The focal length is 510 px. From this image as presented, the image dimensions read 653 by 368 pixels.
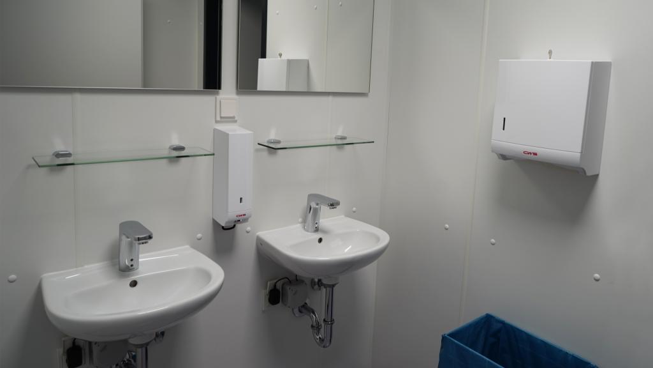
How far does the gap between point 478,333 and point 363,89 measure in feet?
3.43

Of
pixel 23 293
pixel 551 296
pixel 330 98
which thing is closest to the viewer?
pixel 23 293

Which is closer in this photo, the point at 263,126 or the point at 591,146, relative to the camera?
the point at 591,146

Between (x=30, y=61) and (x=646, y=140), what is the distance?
168 cm

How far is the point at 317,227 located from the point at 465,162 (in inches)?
24.0

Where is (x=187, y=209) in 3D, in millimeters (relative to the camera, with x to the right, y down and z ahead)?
(-459, 85, 1679)

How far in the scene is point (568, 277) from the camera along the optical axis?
1.62 m

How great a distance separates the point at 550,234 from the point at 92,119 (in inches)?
57.2

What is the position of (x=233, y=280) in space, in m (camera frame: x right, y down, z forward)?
(-0.34, 0.35, 1.85)

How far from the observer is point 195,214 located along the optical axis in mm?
1698

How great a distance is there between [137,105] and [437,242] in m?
1.23

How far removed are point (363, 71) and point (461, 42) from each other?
413 mm

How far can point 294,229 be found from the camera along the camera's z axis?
1.96 metres

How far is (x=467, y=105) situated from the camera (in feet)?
6.18

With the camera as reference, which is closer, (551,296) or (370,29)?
(551,296)

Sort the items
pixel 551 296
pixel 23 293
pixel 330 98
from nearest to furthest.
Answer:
1. pixel 23 293
2. pixel 551 296
3. pixel 330 98

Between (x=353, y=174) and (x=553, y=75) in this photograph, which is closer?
(x=553, y=75)

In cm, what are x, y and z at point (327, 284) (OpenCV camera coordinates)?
(0, 38, 195)

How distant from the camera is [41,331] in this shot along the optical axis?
1.46m

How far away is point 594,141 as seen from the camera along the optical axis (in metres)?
1.47

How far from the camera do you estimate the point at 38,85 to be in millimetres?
1356

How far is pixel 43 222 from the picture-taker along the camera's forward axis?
1.42m

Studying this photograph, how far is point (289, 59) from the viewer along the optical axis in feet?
6.07
